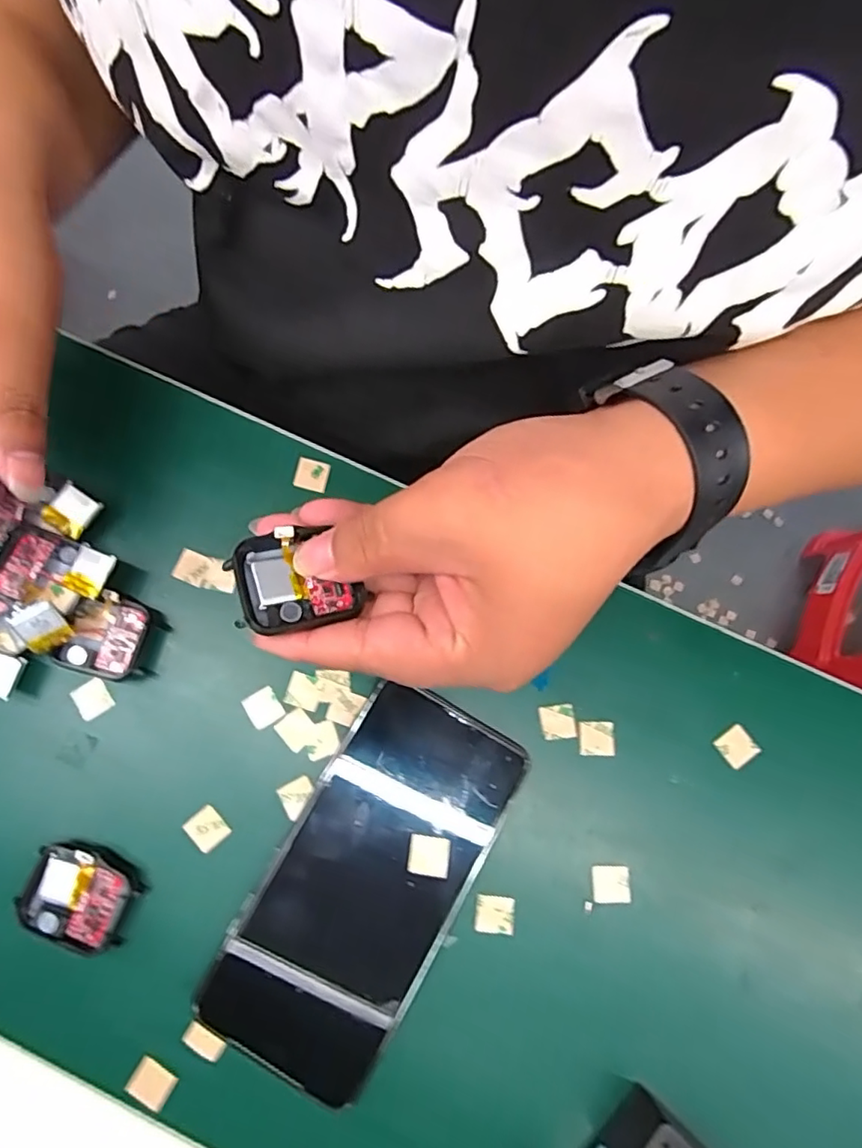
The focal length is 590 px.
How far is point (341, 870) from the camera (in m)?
0.248
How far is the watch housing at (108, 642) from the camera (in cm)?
27.4
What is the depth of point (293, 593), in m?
0.204
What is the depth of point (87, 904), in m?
0.248
